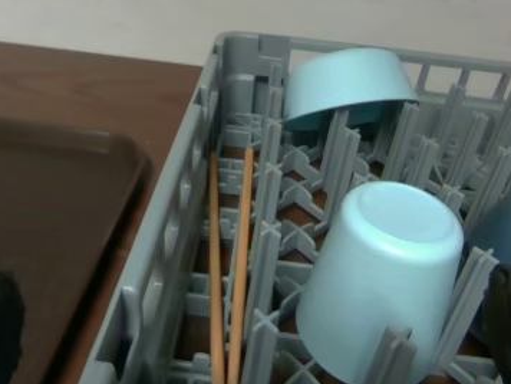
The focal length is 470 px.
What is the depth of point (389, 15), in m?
0.566
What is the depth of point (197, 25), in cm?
59.8
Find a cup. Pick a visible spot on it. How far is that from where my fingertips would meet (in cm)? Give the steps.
Where the fingertips would meet: at (241, 308), depth ≈ 9.5 cm
Cup: at (379, 285), depth ≈ 20.5 cm
Ahead = object depth − fingertip depth = 20.5 − 9.5 = 11.0 cm
Right of the fingertips ≈ 6.1 cm
Down from the fingertips ≈ 3.1 cm
Total distance = √(ahead² + right² + down²) = √(11.0² + 6.1² + 3.1²) = 13.0 cm
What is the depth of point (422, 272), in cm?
19.9
